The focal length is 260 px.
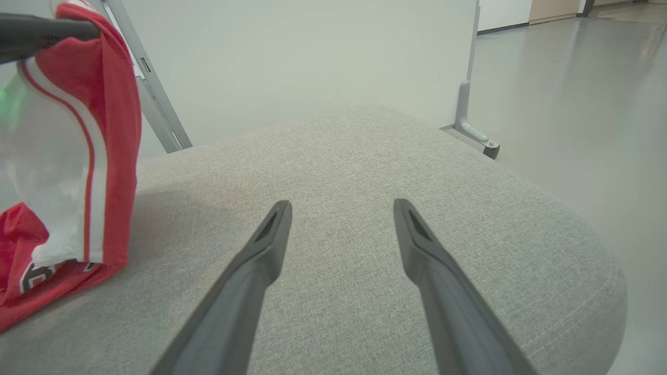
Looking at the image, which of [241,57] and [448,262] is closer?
[448,262]

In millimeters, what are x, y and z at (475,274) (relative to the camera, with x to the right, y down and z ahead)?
(112, 69, 198)

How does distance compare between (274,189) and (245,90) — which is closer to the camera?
(274,189)

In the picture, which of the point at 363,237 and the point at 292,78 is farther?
the point at 292,78

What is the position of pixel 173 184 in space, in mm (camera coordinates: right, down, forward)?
(-206, -2, 329)

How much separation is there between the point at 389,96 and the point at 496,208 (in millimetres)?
669

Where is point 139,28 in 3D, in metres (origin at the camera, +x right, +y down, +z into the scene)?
(-0.411, -0.336, 0.527)

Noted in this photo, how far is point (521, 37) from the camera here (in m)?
2.780

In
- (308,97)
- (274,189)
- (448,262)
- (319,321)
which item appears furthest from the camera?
(308,97)

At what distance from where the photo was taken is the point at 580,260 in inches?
7.67

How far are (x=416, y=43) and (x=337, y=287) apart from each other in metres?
0.814

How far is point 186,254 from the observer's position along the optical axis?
9.17 inches

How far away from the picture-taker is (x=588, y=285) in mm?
182

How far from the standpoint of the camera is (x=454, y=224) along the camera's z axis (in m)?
0.235

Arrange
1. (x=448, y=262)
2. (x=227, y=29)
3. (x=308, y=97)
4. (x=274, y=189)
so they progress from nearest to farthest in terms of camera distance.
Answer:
(x=448, y=262), (x=274, y=189), (x=227, y=29), (x=308, y=97)

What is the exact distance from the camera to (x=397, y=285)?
196 millimetres

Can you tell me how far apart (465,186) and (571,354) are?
16.0cm

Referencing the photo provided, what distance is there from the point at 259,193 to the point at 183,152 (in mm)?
206

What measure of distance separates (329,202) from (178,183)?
206mm

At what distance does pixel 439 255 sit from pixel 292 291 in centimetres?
14.8

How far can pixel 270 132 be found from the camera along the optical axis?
0.440 meters

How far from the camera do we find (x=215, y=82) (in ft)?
2.069

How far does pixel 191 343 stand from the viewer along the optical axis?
0.056 meters
